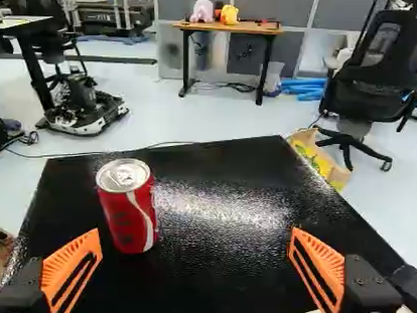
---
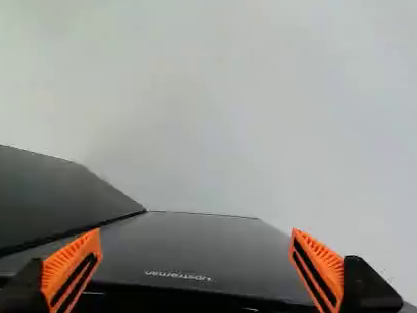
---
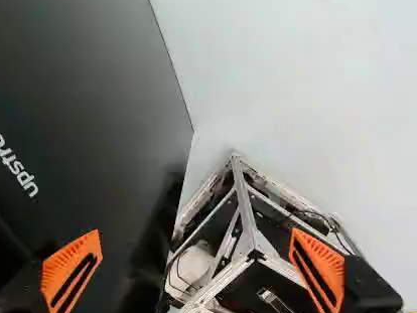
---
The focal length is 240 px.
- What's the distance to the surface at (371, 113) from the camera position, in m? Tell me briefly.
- The depth of the surface at (371, 113) is 0.88 metres.
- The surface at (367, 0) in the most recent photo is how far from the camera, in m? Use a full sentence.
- The camera's distance to the surface at (367, 0) in the most recent photo comes out to 0.77 metres.
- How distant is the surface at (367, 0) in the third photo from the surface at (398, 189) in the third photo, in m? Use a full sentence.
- Going straight from the surface at (398, 189) in the third photo to the surface at (367, 0) in the third photo covers 0.69 metres.
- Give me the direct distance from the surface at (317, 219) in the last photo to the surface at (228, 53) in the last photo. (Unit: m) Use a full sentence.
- The estimated distance from the surface at (228, 53) in the last photo to the surface at (317, 219) in the last photo is 0.68 metres.
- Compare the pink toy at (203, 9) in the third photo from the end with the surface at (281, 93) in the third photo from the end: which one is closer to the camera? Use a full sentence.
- Looking at the pink toy at (203, 9) in the third photo from the end and the surface at (281, 93) in the third photo from the end, the camera sits closer to the pink toy at (203, 9) in the third photo from the end.
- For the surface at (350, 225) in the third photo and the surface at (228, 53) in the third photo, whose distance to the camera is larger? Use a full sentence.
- Of the surface at (350, 225) in the third photo and the surface at (228, 53) in the third photo, the one sitting further away is the surface at (350, 225) in the third photo.
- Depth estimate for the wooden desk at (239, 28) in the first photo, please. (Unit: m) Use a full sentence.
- The image puts the wooden desk at (239, 28) in the first photo at a depth of 2.40 metres.
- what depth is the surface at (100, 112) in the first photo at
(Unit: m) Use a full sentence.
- Seen from the camera, the surface at (100, 112) in the first photo lies at a depth of 2.07 metres.
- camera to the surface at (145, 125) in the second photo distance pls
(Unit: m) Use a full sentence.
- The image puts the surface at (145, 125) in the second photo at a depth of 1.05 metres.
